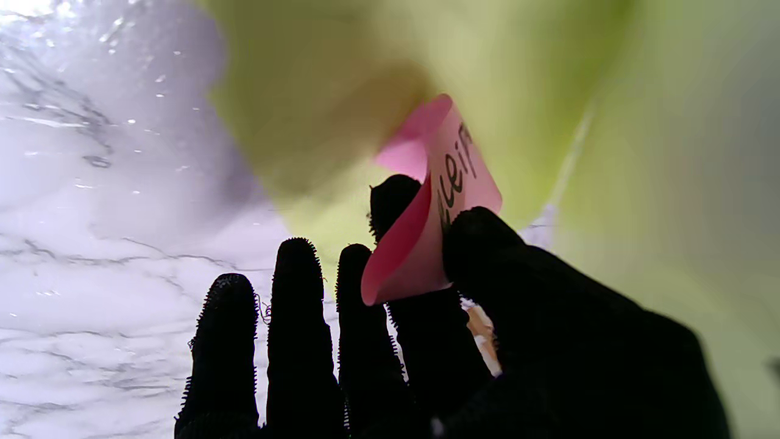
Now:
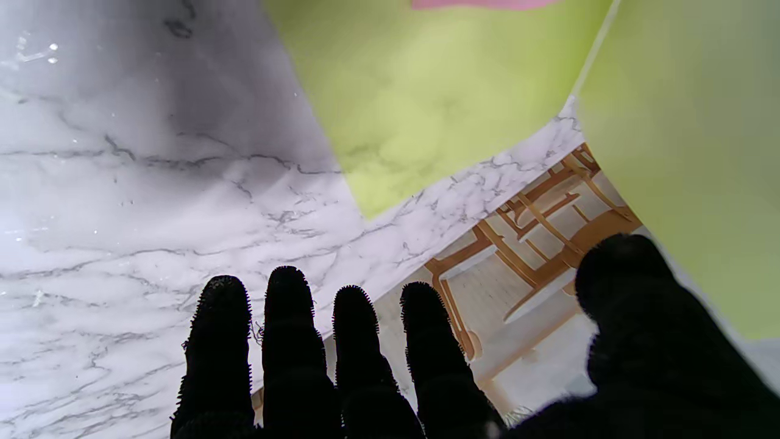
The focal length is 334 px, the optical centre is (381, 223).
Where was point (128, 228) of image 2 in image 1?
[49, 313]
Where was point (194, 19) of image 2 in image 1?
[112, 154]
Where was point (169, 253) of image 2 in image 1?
[93, 334]
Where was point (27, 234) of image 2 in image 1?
out of view
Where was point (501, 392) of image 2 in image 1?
out of view
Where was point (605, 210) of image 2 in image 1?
hidden
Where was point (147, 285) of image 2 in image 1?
[70, 362]
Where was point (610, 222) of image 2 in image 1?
hidden
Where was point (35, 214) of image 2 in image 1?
out of view
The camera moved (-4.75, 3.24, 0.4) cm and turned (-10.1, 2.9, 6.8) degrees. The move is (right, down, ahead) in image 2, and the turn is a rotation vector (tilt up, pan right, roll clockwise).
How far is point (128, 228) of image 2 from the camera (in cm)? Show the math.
In image 1: (49, 313)
Lens distortion: small
With the camera's turn undone = (49, 313) rotated by (10.1, -2.9, -6.8) degrees = (39, 295)
Shift in x = 39 - 128 = -89 px
Pixels from centre = 39 - 381 = -342 px
Depth = (focal length * move right - pixels from centre * move ahead) / shift = (334 * (-4.75) - (-342) * 0.4) / (-89) = (-1586.5 - (-136.8)) / (-89) = -1449.7 / (-89) = 16.3 cm
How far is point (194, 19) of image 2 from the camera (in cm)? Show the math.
In image 1: (112, 154)
Lens distortion: small
With the camera's turn undone = (112, 154) rotated by (10.1, -2.9, -6.8) degrees = (59, 122)
Shift in x = 59 - 194 = -135 px
Pixels from centre = 59 - 381 = -322 px
Depth = (focal length * move right - pixels from centre * move ahead) / shift = (334 * (-4.75) - (-322) * 0.4) / (-135) = (-1586.5 - (-128.8)) / (-135) = -1457.7 / (-135) = 10.8 cm
